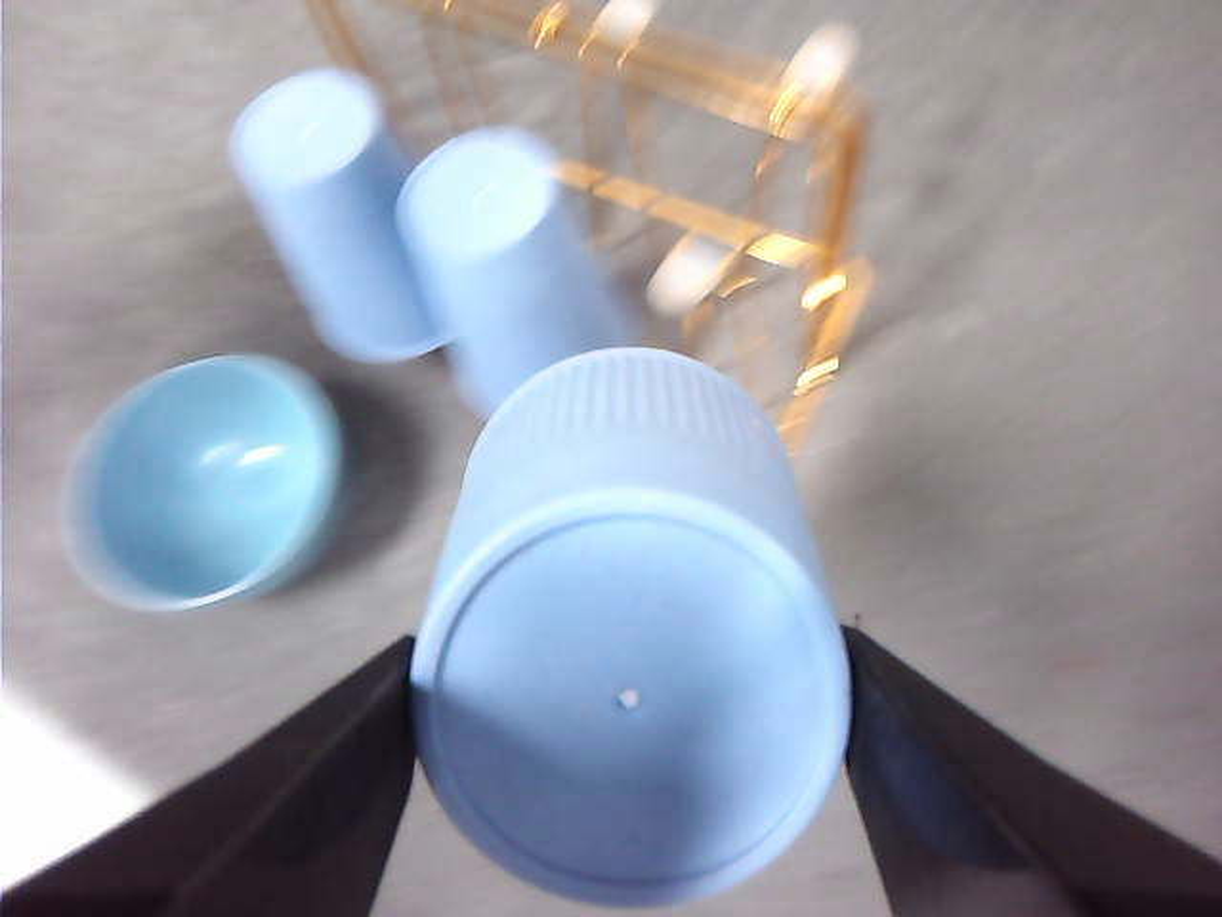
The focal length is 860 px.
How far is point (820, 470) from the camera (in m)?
0.417
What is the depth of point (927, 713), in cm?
9.4
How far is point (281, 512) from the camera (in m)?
0.437
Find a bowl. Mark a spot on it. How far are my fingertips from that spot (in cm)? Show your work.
Where the fingertips would meet: pixel (633, 662), depth ≈ 12.3 cm
Bowl: pixel (201, 478), depth ≈ 43.9 cm
Forward = object depth - fingertip depth = 43.9 - 12.3 = 31.6 cm
Right of the fingertips ≈ -21.7 cm
Down from the fingertips ≈ -1.8 cm
Distance = √(forward² + right² + down²) = √(31.6² + (-21.7)² + (-1.8)²) = 38.4 cm
